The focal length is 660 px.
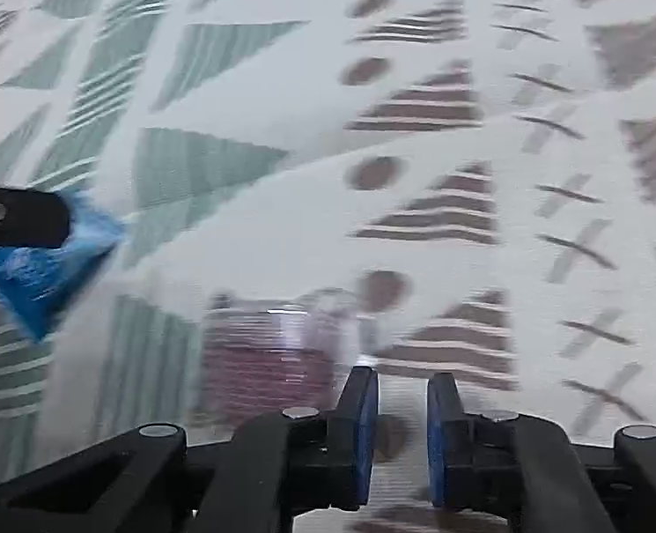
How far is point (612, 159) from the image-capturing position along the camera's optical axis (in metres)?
0.19

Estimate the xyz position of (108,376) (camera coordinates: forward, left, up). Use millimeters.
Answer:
(231, 81, -41)

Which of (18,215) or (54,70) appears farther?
(54,70)

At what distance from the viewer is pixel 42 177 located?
1.069 ft

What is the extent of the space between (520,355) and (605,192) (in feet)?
0.19

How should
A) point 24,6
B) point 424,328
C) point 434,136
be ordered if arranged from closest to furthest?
point 424,328 → point 434,136 → point 24,6

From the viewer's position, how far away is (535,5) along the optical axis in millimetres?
235

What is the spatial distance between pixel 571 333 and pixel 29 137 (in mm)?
336

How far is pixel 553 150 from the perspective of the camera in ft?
0.66

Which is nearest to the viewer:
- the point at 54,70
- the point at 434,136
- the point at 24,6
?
the point at 434,136

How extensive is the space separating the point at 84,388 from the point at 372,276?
0.387 feet

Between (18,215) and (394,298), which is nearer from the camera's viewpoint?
(18,215)

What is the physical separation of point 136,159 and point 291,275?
0.12 m

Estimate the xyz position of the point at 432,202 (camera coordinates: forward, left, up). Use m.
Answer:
(0.211, -0.034, 0.021)

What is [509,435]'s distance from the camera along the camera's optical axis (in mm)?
97

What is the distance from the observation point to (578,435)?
0.15 metres

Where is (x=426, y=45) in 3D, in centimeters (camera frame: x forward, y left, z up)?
(24.8, -3.8, 8.8)

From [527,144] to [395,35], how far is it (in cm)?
8.5

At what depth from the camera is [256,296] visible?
222mm

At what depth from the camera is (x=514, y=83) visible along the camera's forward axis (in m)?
0.22

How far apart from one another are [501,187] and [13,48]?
436 millimetres

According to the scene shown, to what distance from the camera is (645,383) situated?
0.15 metres

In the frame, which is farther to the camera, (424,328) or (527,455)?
(424,328)
